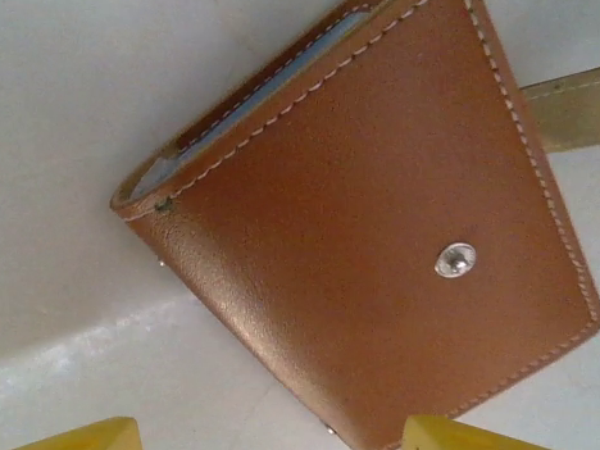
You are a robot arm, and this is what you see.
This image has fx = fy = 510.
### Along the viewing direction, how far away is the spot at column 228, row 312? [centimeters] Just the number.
10.9

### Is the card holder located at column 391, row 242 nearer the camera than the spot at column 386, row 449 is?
Yes

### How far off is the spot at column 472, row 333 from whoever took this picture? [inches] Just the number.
4.8

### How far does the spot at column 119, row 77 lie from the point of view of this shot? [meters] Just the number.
0.101

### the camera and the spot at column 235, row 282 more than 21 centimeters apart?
No

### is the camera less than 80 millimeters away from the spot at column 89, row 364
No

